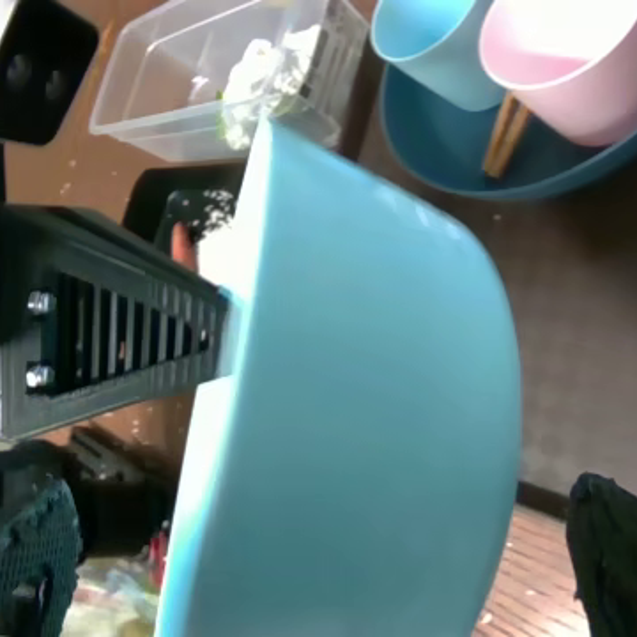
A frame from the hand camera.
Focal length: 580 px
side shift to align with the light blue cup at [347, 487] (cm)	right: 0.6
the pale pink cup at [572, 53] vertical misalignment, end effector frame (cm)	up: 7.2
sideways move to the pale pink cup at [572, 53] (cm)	right: 13.4
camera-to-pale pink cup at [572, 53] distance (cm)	29.4
